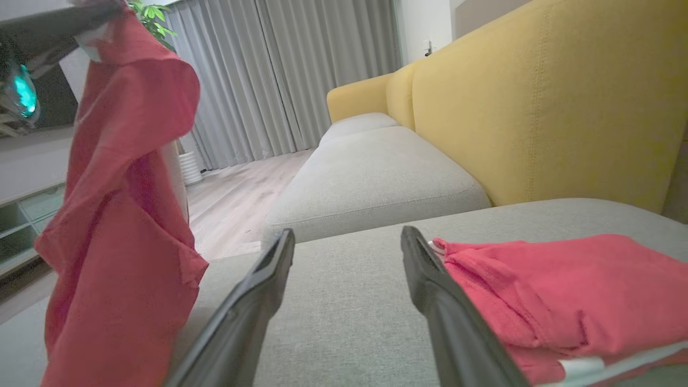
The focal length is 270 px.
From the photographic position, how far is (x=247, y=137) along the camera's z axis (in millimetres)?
3596

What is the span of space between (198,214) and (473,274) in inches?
84.69

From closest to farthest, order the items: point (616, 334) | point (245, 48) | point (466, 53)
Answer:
1. point (616, 334)
2. point (466, 53)
3. point (245, 48)

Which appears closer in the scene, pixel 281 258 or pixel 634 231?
pixel 281 258

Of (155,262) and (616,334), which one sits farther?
(155,262)

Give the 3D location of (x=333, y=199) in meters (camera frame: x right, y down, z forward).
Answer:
(-0.026, -0.041, 0.643)

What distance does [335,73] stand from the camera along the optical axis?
3.242 metres

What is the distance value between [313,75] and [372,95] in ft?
3.634

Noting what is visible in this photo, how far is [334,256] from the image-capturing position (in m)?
0.361

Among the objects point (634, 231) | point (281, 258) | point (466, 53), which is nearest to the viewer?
point (281, 258)

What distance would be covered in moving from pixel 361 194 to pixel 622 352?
520mm

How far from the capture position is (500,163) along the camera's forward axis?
56.2cm

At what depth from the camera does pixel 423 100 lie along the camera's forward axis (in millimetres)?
1181

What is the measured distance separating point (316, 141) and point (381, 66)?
1.217 m

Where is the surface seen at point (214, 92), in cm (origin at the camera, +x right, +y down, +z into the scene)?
(-166.4, -158.9, 338.0)

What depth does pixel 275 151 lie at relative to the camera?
3.662 meters

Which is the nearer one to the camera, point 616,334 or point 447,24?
point 616,334

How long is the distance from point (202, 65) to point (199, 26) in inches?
16.77

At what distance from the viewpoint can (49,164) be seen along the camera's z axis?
189.8 cm

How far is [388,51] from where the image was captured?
10.263 feet

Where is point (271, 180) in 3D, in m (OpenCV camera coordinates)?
(-0.673, -0.324, 2.450)

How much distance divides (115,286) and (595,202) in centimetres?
58.0

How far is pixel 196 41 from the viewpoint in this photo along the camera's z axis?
10.322ft
